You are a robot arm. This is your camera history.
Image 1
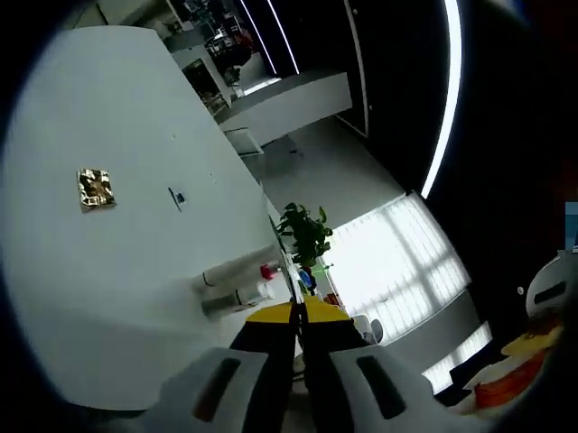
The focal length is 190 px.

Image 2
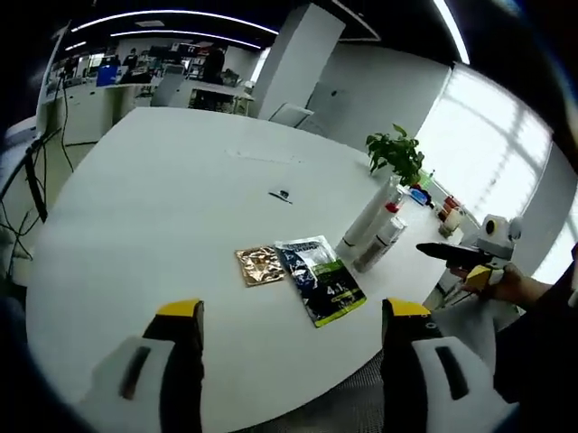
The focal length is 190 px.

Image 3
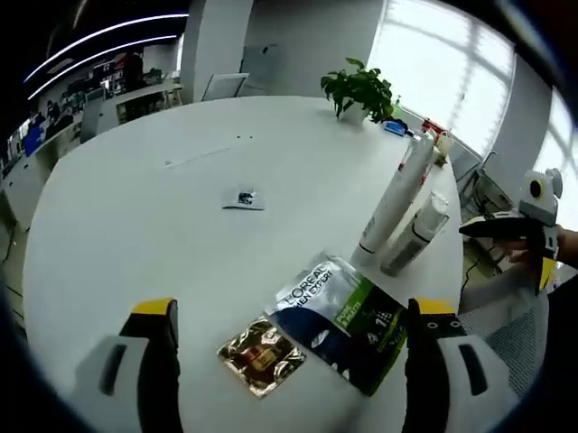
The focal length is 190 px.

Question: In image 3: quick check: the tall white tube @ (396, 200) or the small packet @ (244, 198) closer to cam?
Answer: tall white tube

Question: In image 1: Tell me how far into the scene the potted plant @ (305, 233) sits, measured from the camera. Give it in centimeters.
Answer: 104

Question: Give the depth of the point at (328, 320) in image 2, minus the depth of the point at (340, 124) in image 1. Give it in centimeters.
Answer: -350

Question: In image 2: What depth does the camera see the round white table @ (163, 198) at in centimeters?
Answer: 30

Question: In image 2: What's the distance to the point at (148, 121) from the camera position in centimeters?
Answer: 54

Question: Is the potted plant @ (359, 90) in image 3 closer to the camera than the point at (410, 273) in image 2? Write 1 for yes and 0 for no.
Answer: 0

